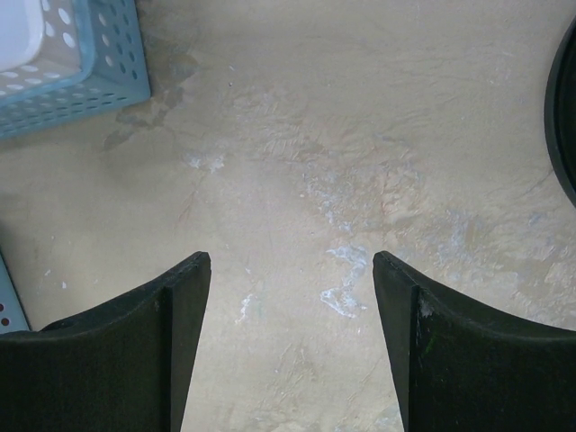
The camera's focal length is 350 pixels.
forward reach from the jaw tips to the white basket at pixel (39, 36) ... 11.4 cm
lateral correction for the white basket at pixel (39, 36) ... left
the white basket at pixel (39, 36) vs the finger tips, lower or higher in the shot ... higher
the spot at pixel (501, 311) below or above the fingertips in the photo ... below
